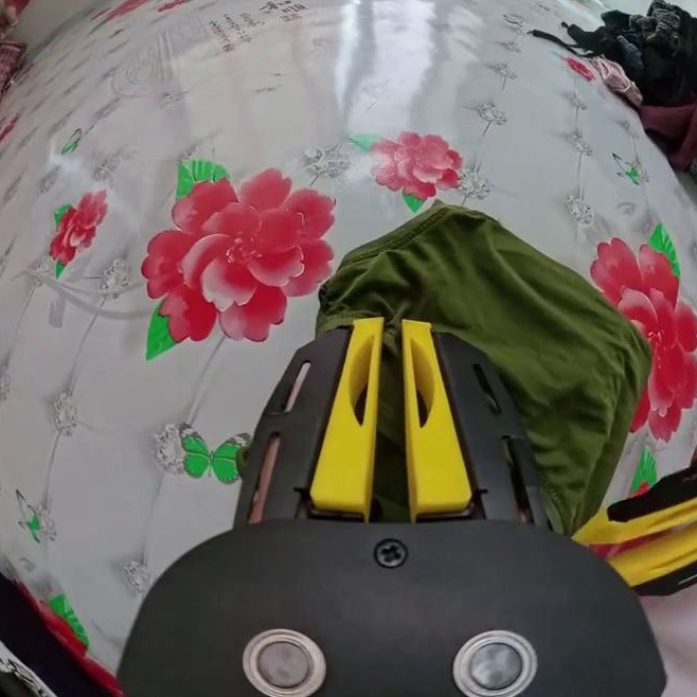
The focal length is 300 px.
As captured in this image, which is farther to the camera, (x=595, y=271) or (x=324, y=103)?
(x=324, y=103)

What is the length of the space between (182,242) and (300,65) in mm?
255

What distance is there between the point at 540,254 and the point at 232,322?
233 millimetres

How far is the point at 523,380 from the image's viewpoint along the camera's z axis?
0.174m

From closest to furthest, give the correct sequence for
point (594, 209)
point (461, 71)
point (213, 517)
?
point (213, 517) → point (594, 209) → point (461, 71)

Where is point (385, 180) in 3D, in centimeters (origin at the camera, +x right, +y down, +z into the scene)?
(2.6, -13.7, 21.8)

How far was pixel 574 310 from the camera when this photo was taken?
17.7 centimetres

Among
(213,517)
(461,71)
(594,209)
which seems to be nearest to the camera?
(213,517)

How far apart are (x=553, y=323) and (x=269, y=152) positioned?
0.272 metres

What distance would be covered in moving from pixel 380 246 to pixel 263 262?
0.279ft

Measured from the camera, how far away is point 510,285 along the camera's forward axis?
186mm

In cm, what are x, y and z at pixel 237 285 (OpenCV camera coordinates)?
(-8.0, -4.3, 20.4)

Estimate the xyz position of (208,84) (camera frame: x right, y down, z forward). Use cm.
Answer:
(-18.3, -30.0, 24.7)

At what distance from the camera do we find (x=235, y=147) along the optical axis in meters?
0.226

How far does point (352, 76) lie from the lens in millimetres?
244

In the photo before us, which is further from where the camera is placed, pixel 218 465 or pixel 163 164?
pixel 163 164

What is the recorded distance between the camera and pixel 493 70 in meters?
0.254

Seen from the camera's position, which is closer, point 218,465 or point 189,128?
point 218,465

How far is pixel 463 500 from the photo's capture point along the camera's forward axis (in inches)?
2.39

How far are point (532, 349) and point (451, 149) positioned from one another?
0.195 m

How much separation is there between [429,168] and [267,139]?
0.150 m

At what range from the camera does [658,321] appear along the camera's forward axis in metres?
0.192

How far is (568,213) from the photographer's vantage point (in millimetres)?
214
